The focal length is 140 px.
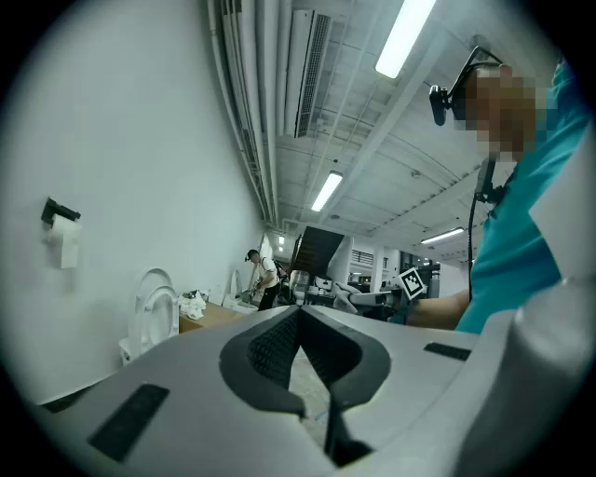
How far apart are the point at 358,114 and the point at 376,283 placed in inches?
152.79

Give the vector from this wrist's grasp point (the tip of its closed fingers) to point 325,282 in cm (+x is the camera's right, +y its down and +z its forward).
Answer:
(84.0, 137.8, 419.2)

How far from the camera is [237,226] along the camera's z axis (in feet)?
7.66

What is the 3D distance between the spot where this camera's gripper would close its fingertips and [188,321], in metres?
1.14

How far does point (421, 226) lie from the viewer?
286.3cm

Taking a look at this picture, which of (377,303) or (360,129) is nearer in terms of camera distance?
(377,303)

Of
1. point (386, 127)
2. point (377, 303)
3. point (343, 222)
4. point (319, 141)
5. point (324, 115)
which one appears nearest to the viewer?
point (377, 303)

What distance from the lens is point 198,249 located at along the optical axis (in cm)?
134.0

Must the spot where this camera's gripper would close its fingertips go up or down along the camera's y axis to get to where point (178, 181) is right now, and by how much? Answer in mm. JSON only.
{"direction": "up", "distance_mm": 491}

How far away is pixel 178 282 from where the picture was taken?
1.05 m

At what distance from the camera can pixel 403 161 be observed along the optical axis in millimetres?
1538

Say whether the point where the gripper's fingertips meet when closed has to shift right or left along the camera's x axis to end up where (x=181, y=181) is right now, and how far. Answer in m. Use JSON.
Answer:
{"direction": "left", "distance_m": 0.941}

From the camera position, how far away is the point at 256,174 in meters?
2.23

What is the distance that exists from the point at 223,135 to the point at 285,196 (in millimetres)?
2011

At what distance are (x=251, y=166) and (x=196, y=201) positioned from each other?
1.21 metres

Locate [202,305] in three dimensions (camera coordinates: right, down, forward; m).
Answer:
(-0.887, 0.625, 1.083)

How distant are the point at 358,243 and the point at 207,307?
163.19 inches

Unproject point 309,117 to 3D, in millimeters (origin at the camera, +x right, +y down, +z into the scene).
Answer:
(116, -1267, 1225)

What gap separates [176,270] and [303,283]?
3.73 meters

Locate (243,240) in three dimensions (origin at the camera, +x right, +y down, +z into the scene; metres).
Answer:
(-1.128, 0.066, 2.777)

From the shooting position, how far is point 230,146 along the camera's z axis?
1.44 meters

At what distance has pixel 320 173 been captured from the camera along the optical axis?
2.23m

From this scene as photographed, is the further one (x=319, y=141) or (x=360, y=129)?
(x=319, y=141)

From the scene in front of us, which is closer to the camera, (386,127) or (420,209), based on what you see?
(386,127)

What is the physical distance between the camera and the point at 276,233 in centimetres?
466.8

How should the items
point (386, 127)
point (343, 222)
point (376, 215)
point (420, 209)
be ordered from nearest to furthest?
point (386, 127) < point (420, 209) < point (376, 215) < point (343, 222)

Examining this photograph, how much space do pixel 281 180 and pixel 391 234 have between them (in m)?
3.34
